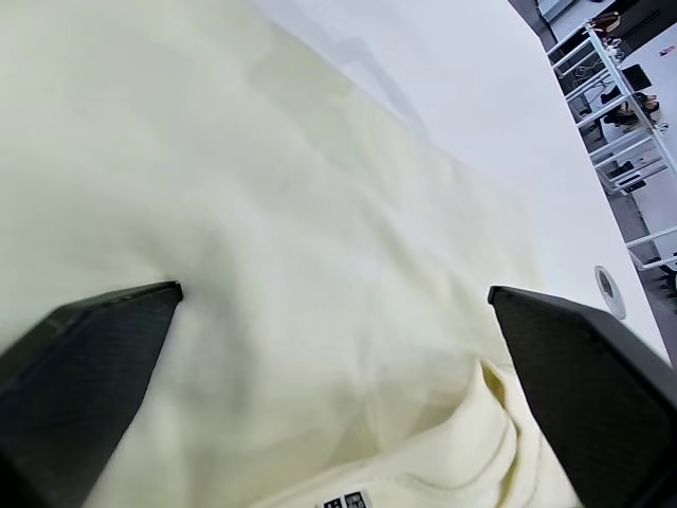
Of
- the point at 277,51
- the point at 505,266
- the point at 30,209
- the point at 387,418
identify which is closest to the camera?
the point at 30,209

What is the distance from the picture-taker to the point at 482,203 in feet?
0.763

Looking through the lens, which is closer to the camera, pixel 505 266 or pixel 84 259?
pixel 84 259

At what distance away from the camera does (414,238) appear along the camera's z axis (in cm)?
16.3

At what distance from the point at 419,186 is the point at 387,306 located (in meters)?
0.087

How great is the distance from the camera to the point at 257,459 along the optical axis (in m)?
0.090

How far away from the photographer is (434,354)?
14.2 centimetres

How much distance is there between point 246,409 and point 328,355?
0.031 metres

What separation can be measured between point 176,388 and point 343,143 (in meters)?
0.128

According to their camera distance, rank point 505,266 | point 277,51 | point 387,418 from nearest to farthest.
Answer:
point 387,418 → point 277,51 → point 505,266

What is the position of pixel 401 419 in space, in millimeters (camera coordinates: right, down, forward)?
(24, 55, 120)

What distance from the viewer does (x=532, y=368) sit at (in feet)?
0.262

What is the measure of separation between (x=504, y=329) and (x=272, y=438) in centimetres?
7.4

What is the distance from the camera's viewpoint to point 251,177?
4.73 inches

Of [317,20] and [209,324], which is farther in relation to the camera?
[317,20]

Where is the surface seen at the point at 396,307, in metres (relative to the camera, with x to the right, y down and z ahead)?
(0.025, 0.016, 0.140)

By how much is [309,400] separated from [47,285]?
77 mm

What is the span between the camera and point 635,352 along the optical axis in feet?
0.179

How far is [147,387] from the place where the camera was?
79 mm

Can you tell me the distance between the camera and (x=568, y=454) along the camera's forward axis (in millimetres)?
65

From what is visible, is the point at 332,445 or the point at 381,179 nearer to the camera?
the point at 332,445

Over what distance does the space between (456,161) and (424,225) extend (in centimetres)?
8.9

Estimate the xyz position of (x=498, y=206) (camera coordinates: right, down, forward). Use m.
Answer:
(0.124, -0.050, 0.248)
